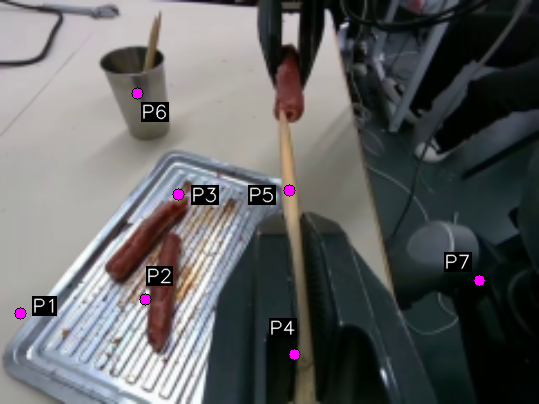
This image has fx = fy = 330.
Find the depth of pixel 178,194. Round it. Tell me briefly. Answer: Close to 32 centimeters.
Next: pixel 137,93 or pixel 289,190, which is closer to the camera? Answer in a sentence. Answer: Pixel 289,190 is nearer the lens.
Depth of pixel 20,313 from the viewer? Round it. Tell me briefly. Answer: Maybe 24 centimeters.
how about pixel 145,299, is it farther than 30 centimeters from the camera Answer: No.
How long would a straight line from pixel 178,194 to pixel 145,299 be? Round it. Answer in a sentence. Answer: I'd say 11 centimeters.
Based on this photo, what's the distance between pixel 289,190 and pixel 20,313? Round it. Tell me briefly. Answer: ~24 centimeters
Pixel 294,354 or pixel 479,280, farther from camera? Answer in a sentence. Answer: I'd go with pixel 479,280.
